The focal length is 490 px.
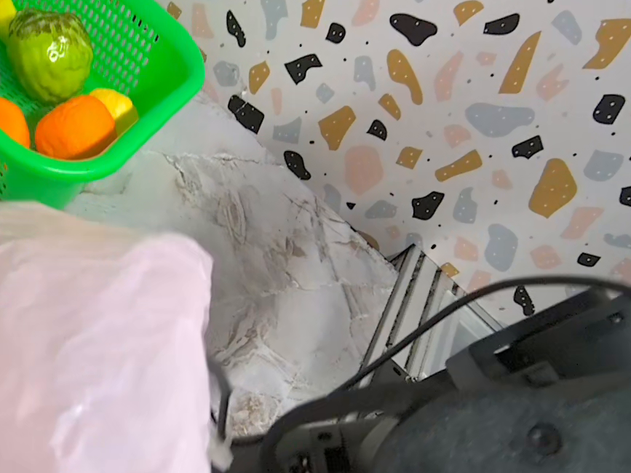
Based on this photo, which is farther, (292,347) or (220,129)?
(220,129)

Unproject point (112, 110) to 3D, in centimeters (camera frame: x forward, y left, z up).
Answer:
(43.9, 18.6, 11.0)

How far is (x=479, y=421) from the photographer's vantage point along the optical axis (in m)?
0.116

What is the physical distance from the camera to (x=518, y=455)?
0.115 m

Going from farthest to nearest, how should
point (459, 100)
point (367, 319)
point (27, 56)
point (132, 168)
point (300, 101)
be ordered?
point (300, 101), point (459, 100), point (367, 319), point (132, 168), point (27, 56)

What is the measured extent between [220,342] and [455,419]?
1.136ft

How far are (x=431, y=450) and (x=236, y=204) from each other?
1.544 feet

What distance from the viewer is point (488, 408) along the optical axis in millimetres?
117

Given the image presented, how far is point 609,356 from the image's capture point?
19.0cm

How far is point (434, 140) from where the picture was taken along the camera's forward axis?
0.688m

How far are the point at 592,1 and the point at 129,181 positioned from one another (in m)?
0.471

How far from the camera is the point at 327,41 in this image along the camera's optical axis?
0.667 metres

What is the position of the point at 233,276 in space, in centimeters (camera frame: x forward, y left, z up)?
(49.9, 8.4, -3.8)

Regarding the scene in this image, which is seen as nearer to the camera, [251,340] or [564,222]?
[251,340]

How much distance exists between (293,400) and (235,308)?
9.9 centimetres

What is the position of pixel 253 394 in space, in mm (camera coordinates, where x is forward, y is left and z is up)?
(431, 54, -133)

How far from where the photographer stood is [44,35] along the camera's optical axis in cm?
41.1

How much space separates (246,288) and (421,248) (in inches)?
12.68

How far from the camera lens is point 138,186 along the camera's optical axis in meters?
0.484

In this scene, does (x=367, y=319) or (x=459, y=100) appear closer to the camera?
(x=367, y=319)

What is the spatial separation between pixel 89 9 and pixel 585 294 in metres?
0.494

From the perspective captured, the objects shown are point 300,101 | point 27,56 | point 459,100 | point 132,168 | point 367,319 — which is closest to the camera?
point 27,56

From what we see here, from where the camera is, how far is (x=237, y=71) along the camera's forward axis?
70.9 centimetres
